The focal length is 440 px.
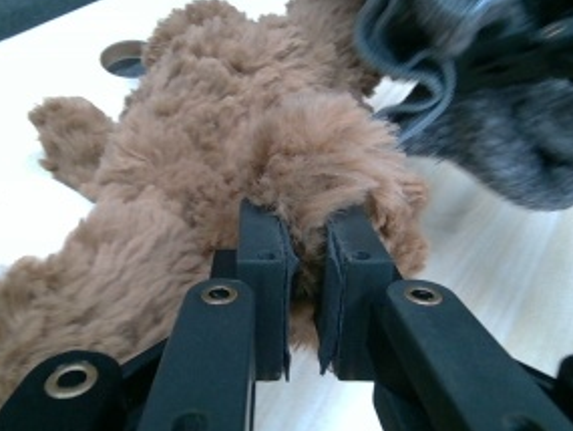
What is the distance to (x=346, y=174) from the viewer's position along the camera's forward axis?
0.103 meters

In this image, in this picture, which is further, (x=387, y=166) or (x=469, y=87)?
(x=469, y=87)

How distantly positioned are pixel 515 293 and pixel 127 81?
303 millimetres

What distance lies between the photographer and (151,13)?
1.239 ft

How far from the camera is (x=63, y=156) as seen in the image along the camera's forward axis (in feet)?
0.748

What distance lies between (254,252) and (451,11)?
13.9cm

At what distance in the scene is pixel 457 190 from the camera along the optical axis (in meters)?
0.315

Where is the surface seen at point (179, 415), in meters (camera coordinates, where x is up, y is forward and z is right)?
(-0.023, 0.050, -0.012)

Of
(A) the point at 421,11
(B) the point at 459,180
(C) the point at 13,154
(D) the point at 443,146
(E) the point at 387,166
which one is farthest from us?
(B) the point at 459,180

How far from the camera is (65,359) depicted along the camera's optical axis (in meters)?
0.061

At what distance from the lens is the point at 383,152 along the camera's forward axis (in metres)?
0.112

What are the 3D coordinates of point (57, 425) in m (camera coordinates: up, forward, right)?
(-0.025, 0.050, -0.027)

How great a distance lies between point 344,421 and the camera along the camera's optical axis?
213mm

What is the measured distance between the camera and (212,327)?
6.5cm

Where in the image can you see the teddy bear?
(236, 135)

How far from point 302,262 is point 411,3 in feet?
0.444

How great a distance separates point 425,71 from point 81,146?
0.571 ft

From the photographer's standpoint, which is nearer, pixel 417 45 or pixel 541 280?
pixel 417 45
